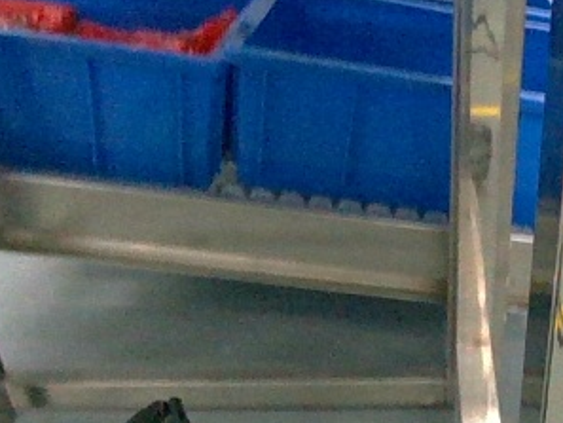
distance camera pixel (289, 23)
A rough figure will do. 1.13 m
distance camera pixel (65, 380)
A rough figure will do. 1.01 m
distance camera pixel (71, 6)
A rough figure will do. 1.19 m
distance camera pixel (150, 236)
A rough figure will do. 0.94 m
